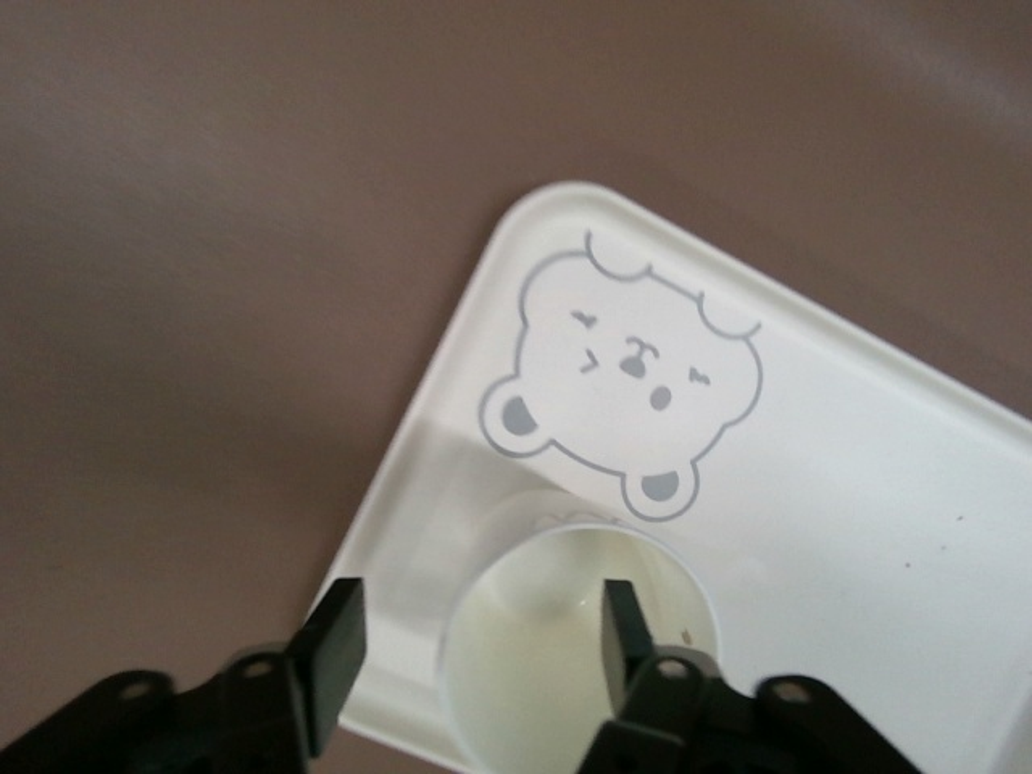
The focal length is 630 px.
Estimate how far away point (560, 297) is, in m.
0.237
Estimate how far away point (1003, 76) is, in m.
0.252
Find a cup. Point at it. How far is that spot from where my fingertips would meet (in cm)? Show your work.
Where the fingertips would meet: pixel (481, 630), depth ≈ 16.4 cm
Cup: pixel (549, 661), depth ≈ 11.9 cm
Forward = object depth - fingertip depth = 11.9 - 16.4 = -4.5 cm
Right of the fingertips ≈ 1.6 cm
Down from the fingertips ≈ -1.1 cm
Distance = sqrt(forward^2 + right^2 + down^2) = sqrt((-4.5)^2 + 1.6^2 + (-1.1)^2) = 4.9 cm
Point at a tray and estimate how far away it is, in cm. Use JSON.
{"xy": [871, 484], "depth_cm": 25.8}
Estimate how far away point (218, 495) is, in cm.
23.4
